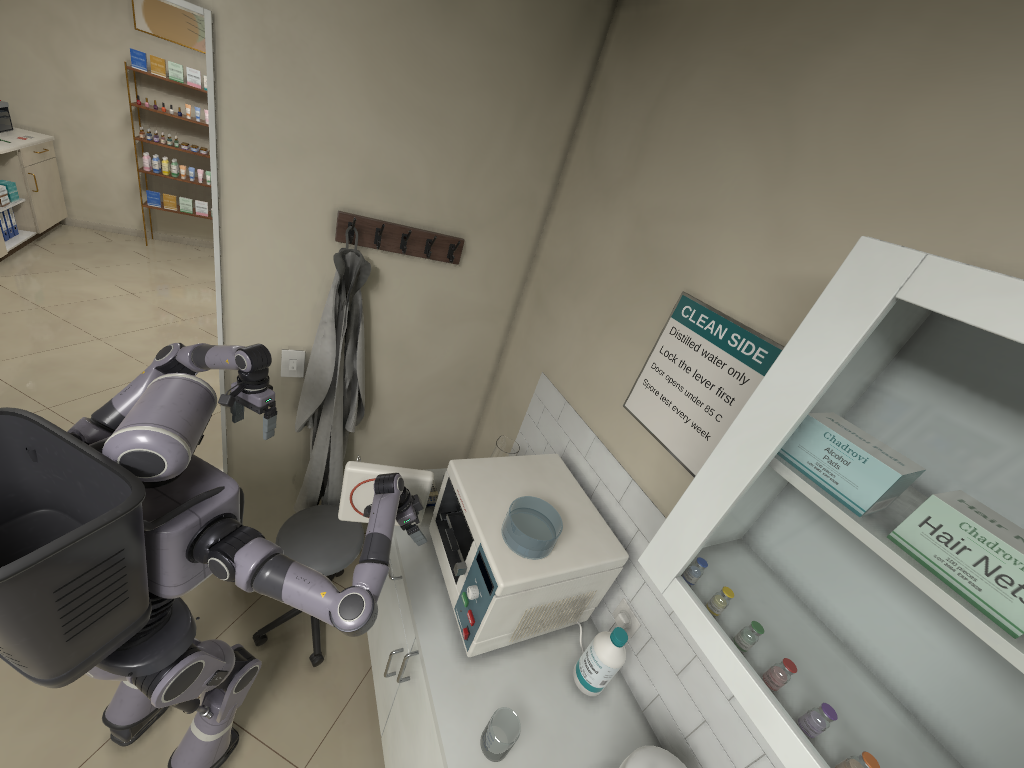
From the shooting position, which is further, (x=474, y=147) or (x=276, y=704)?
(x=276, y=704)

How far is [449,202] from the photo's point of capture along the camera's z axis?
1491mm

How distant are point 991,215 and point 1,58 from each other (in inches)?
264.16

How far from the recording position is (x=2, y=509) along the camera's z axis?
32.48 inches

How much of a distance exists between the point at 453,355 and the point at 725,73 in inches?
52.18

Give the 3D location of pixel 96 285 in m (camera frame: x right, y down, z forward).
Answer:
(-3.711, -0.880, 3.673)

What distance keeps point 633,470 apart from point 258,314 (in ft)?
4.485

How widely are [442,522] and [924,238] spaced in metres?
1.356

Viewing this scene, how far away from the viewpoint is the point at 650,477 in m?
1.161

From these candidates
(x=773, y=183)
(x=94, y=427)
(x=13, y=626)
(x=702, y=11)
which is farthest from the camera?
(x=702, y=11)

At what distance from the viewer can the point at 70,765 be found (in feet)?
4.371

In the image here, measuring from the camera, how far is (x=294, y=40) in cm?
110.4

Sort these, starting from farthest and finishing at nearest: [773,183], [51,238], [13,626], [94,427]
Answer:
[51,238] > [94,427] > [773,183] > [13,626]

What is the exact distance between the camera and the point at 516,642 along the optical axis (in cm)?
119.0

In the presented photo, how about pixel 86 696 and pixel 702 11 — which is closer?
pixel 702 11

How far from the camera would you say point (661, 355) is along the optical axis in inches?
44.69

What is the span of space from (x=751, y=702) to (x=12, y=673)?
2.373m

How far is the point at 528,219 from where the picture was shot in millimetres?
1647

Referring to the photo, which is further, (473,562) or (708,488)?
(473,562)

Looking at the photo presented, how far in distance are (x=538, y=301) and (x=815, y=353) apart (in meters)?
1.244

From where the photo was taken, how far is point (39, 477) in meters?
0.846

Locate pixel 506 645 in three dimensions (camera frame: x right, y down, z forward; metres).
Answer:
(-0.016, 0.746, 1.173)

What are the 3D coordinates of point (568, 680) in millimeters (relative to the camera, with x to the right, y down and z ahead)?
(160, 839, 1164)
